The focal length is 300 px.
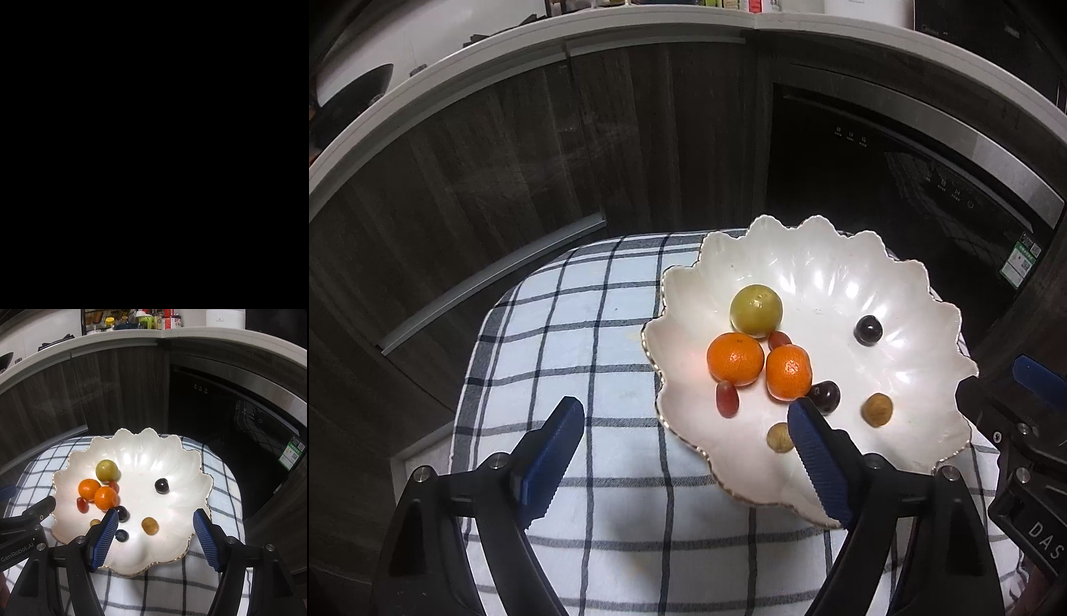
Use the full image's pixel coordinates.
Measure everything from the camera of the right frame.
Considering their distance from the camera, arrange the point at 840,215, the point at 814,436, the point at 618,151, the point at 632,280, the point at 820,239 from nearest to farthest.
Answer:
the point at 814,436, the point at 820,239, the point at 632,280, the point at 618,151, the point at 840,215

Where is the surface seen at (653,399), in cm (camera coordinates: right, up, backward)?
(-3.0, -7.8, -24.8)

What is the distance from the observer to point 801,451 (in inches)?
3.83

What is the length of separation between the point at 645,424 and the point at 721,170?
58.8 cm

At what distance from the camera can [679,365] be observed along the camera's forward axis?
22.6cm

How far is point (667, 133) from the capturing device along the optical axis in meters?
0.51

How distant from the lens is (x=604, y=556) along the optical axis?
158 mm

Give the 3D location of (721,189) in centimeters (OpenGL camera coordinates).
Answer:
(8.0, 28.4, -67.4)

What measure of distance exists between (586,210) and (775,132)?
17.36 inches

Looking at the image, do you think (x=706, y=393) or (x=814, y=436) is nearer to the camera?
(x=814, y=436)

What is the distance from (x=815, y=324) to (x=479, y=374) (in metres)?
0.36

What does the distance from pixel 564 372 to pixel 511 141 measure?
0.38m

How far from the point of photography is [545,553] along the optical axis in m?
0.15

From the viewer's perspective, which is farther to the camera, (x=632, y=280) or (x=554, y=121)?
(x=554, y=121)

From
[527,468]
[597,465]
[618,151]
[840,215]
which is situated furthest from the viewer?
[840,215]

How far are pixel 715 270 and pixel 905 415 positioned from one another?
22.6 cm

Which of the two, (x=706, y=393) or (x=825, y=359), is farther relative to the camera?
(x=825, y=359)

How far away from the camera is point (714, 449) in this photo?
0.18 metres

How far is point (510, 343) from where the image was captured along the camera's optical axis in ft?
0.94

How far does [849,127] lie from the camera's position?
409mm

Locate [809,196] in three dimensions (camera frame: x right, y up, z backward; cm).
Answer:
(26.8, 25.1, -59.4)

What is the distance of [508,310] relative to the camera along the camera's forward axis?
31.9 centimetres

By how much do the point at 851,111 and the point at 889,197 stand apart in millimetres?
169
